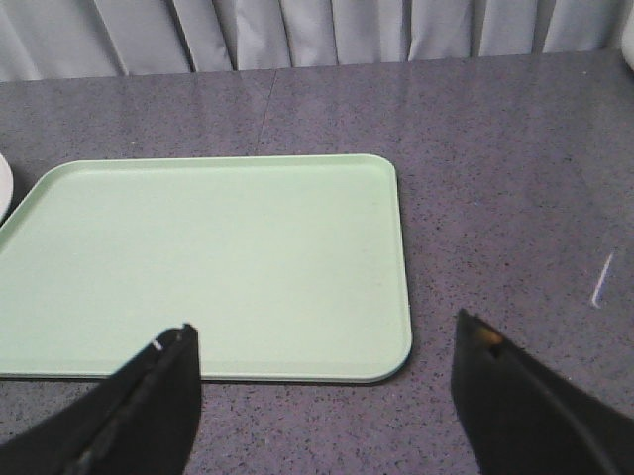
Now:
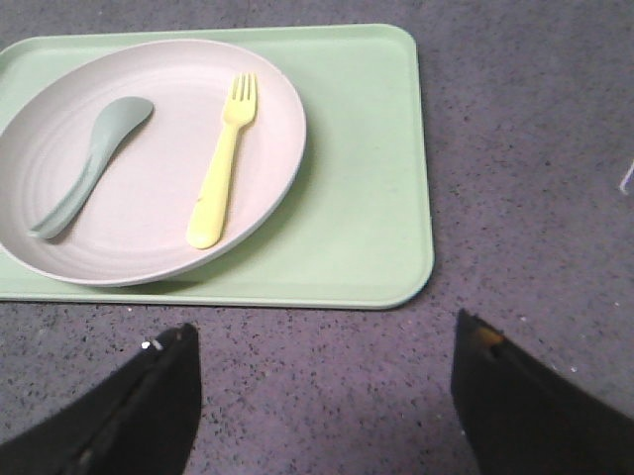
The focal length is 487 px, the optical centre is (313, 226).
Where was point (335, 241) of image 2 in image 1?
[328, 326]
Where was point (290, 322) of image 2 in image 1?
[288, 396]
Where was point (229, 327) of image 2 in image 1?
[233, 400]
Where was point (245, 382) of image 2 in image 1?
[246, 449]
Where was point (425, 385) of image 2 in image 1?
[407, 449]
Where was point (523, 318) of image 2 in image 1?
hidden
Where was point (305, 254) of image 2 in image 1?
[302, 337]
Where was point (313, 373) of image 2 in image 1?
[307, 440]
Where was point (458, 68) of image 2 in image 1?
[430, 189]
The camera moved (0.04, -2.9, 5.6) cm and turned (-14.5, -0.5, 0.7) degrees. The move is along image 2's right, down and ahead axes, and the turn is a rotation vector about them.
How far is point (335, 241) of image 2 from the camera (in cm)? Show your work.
In image 1: (328, 326)
Lens distortion: small
Corrected for the turn = (328, 326) rotated by (14.5, 0.5, -0.7) degrees = (332, 201)
Disparity in y = 201 - 241 = -40 px
Pixels from centre = 201 - 226 = -25 px
Depth = (focal length * move down - pixels from centre * move ahead) / disparity = (487 * (-2.9) - (-25) * 5.6) / (-40) = (-1412.3 - (-140)) / (-40) = -1272.3 / (-40) = 31.8 cm
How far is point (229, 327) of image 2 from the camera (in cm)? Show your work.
In image 1: (233, 400)
Lens distortion: small
Corrected for the turn = (233, 400) rotated by (14.5, 0.5, -0.7) degrees = (243, 271)
Disparity in y = 271 - 327 = -56 px
Pixels from centre = 271 - 226 = 45 px
Depth = (focal length * move down - pixels from centre * move ahead) / disparity = (487 * (-2.9) - 45 * 5.6) / (-56) = (-1412.3 - 252) / (-56) = -1664.3 / (-56) = 29.7 cm
